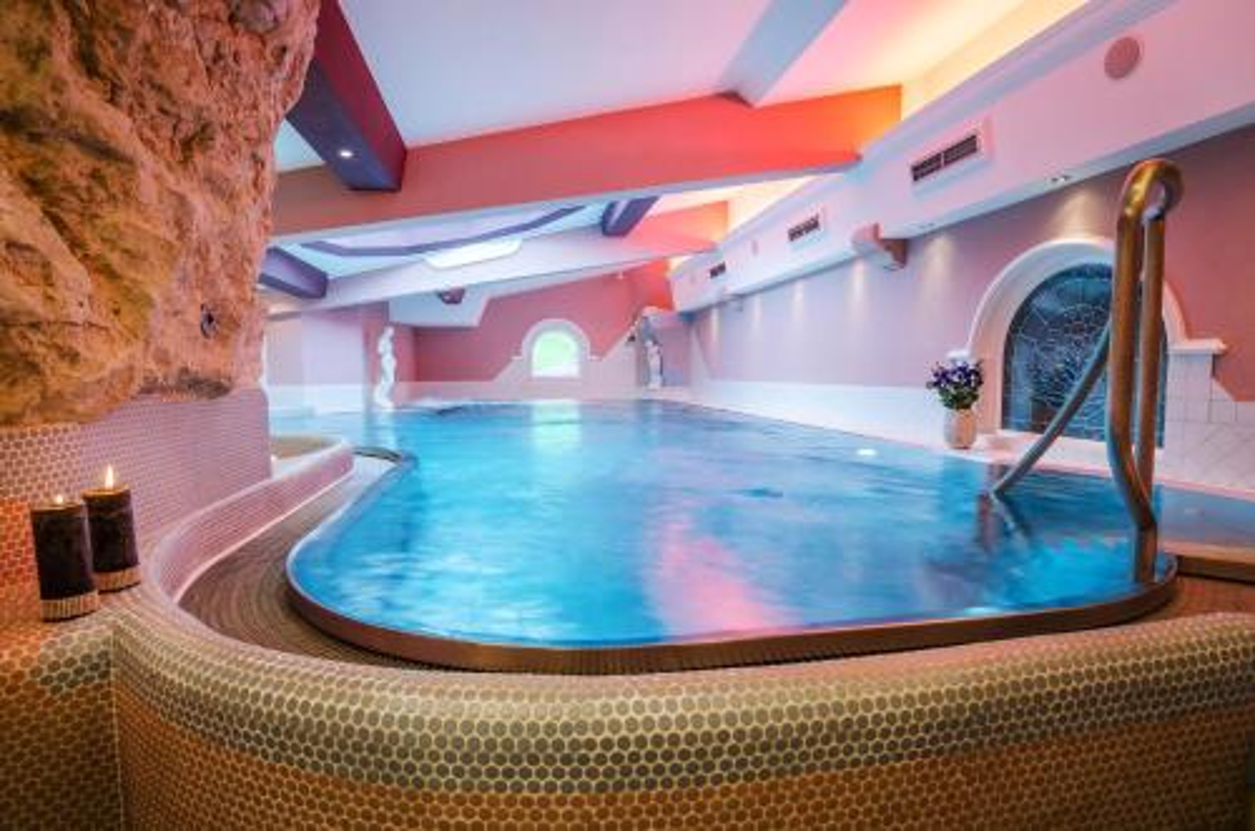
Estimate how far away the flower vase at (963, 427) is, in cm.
570.7
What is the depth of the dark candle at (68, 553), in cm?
147.7
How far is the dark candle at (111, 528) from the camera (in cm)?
165.7
